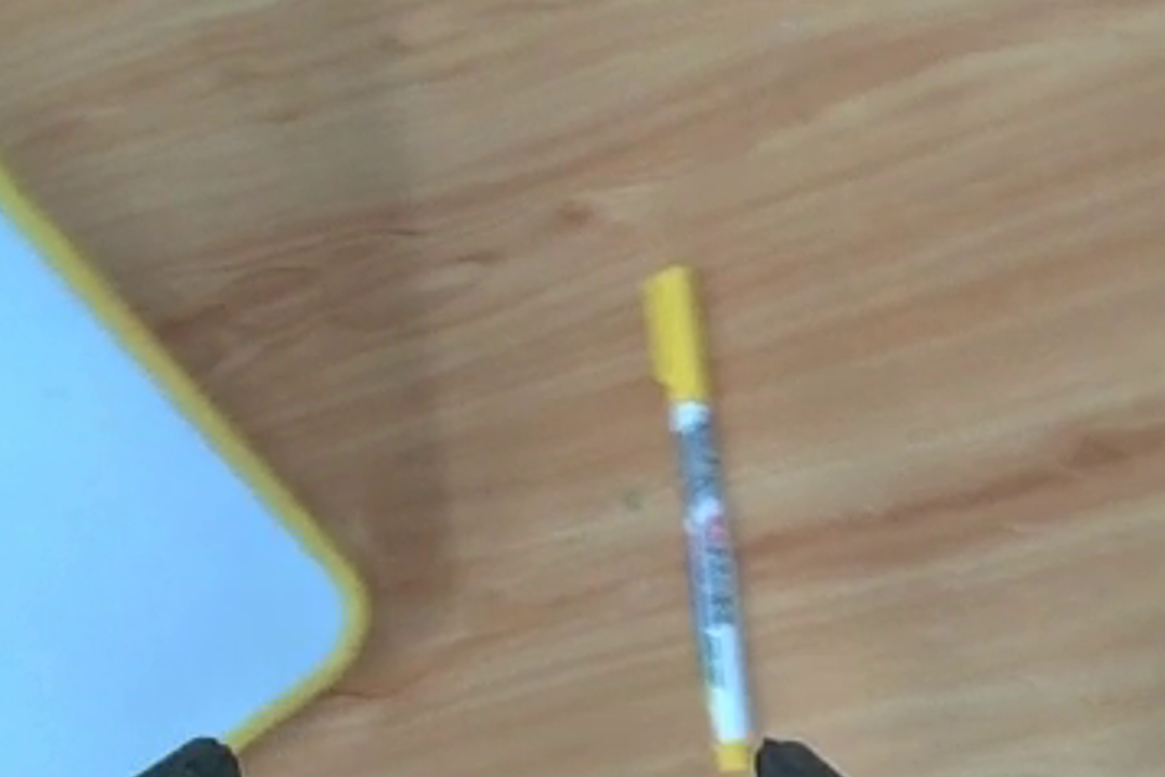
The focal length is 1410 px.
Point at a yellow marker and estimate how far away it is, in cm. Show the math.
Position in the image: (699, 517)
Edge pixels: (667, 269), (736, 771)
Apparent span = √((736 - 667)² + (771 - 269)²) = 507 px
Actual span ≈ 13.9 cm
Distance = focal length × actual span / apparent span = 1410 × 13.9 / 507 = 38.7 cm
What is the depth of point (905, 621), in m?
0.369
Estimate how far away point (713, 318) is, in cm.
39.4
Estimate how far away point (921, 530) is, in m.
0.373
